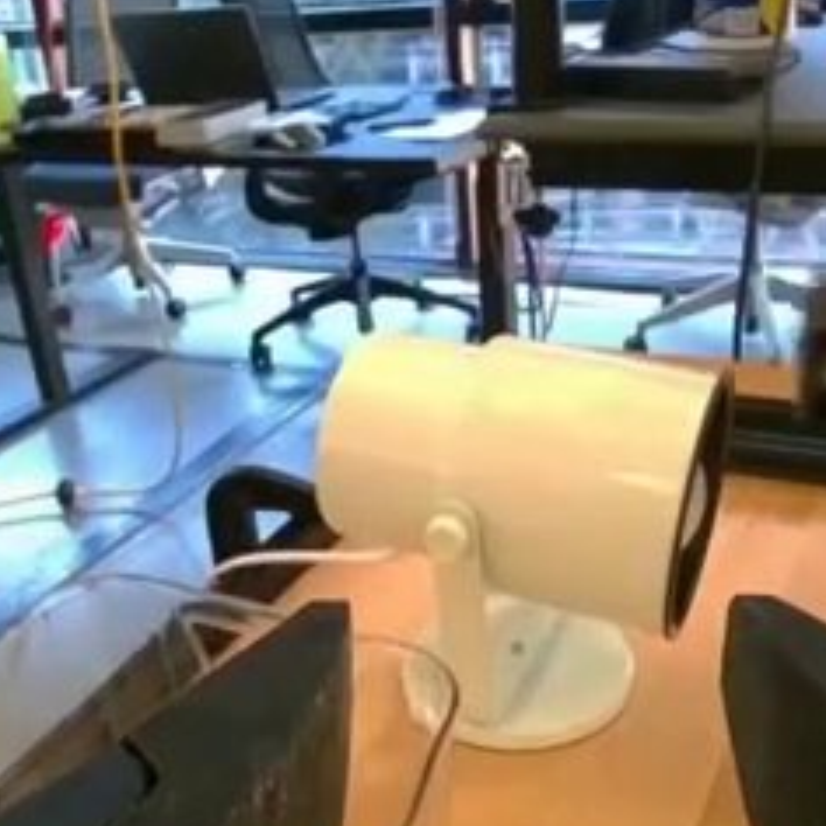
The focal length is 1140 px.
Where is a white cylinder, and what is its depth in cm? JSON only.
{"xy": [565, 439], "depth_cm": 42.3}
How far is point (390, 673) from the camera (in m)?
0.534
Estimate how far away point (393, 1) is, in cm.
350.6
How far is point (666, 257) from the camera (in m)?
3.333
